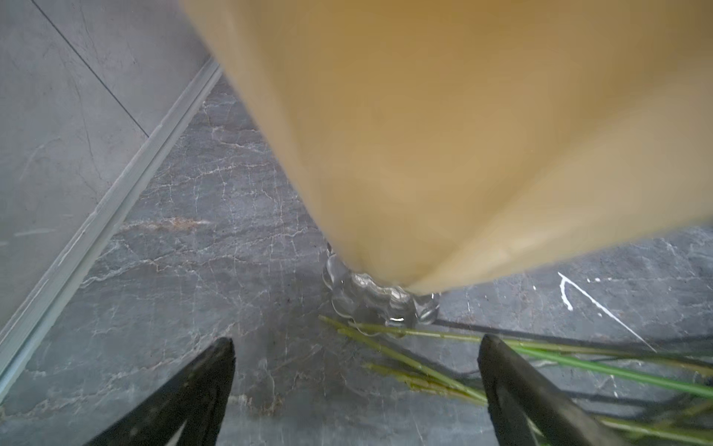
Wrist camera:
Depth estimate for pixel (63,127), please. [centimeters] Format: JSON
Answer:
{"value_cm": 22.6}
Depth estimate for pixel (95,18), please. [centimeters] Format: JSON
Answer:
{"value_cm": 23.7}
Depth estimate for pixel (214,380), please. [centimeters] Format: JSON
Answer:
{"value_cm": 8.4}
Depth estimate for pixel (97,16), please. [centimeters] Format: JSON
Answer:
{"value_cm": 23.8}
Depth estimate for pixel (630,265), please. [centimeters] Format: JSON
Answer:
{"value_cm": 19.3}
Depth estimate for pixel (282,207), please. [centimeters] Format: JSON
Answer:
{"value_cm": 21.2}
